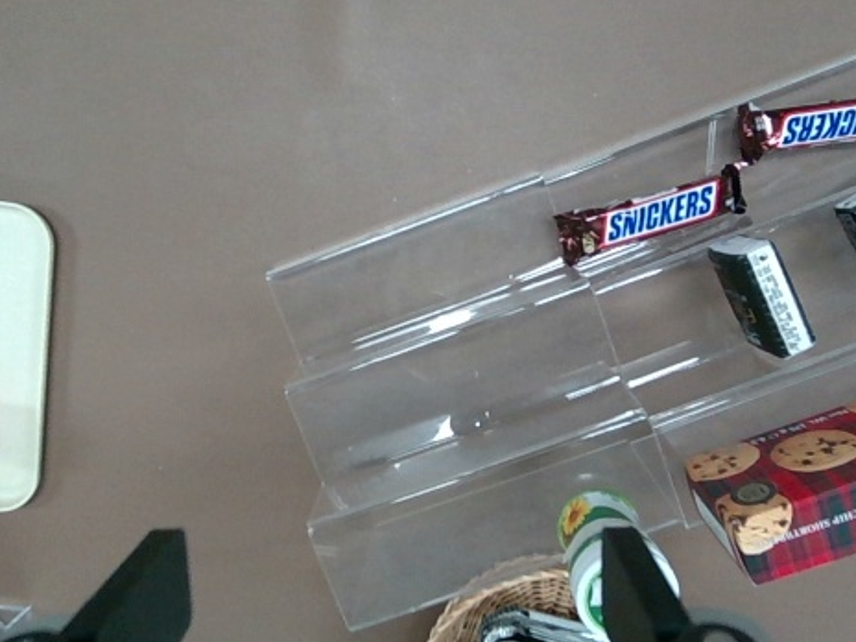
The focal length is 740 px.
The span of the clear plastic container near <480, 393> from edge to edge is 4.2 inches.
